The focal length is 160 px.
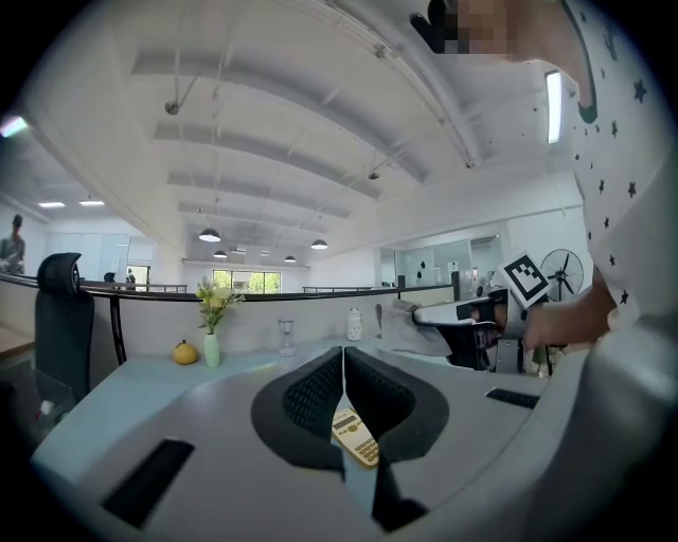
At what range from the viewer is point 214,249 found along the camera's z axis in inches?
196.24

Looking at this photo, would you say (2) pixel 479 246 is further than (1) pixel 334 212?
No

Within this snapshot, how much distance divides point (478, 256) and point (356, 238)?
3839mm

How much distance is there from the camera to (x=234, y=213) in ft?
14.916

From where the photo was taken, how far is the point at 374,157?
9.396 ft

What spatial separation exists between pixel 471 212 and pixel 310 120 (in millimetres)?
3515

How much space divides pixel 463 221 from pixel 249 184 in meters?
5.289

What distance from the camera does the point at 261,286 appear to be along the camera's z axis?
5.193 metres

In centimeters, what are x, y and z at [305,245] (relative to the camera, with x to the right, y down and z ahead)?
(-144.7, -97.5, 657.4)

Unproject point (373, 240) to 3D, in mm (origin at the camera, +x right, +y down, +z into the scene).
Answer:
(1024, -848, 4832)

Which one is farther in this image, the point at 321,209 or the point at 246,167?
the point at 321,209

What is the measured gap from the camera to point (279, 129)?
226.5cm

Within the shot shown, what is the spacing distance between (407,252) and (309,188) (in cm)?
397.1

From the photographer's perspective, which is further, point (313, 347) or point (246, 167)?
point (246, 167)

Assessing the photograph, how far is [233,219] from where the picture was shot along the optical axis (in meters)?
4.635

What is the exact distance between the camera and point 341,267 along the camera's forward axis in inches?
227.70

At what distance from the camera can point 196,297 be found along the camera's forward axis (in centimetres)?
51.7
